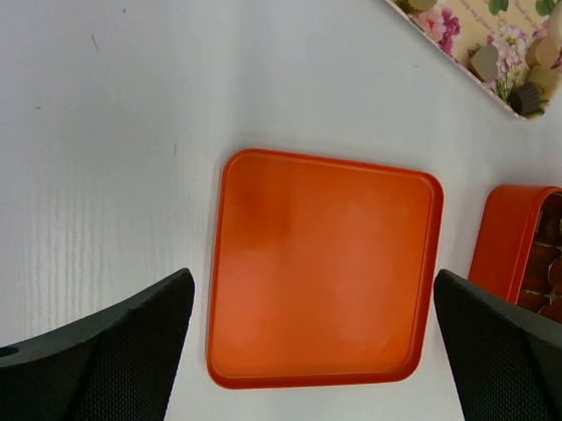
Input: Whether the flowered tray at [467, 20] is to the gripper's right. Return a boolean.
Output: True
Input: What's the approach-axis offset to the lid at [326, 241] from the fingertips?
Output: 0.118 meters.
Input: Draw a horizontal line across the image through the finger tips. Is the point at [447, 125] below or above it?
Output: Above.
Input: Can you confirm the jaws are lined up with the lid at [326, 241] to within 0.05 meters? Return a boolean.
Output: False
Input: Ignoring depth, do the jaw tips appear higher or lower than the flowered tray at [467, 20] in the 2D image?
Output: Lower.
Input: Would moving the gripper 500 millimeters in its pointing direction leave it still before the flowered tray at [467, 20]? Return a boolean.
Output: False
